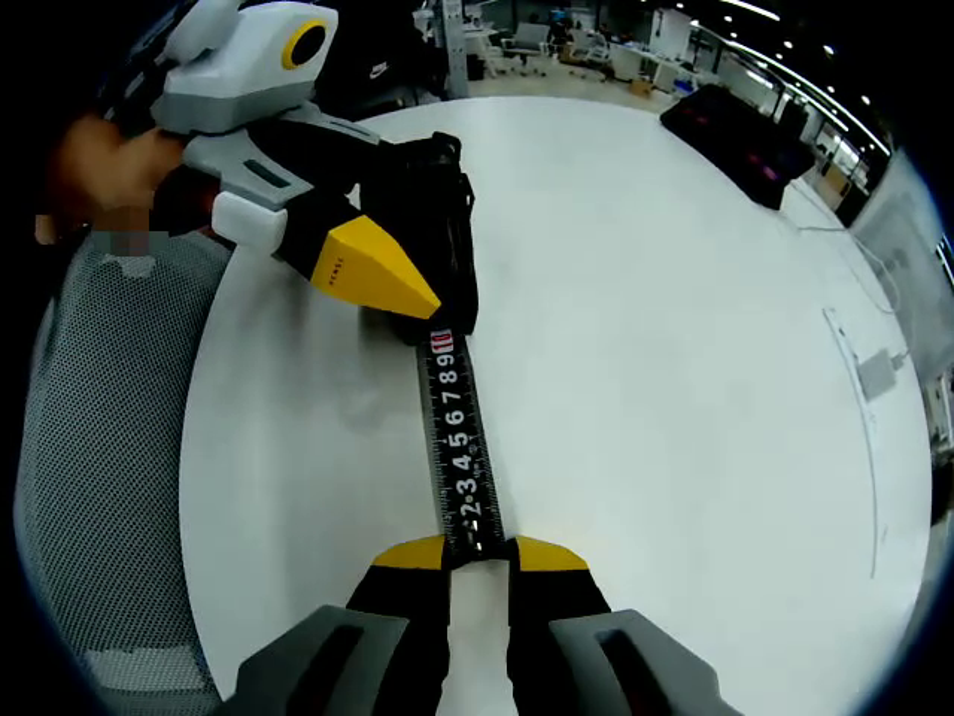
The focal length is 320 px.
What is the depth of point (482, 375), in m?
0.154
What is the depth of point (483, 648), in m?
0.104
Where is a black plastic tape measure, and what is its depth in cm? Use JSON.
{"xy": [465, 492], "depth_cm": 11.4}
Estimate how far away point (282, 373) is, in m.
0.161
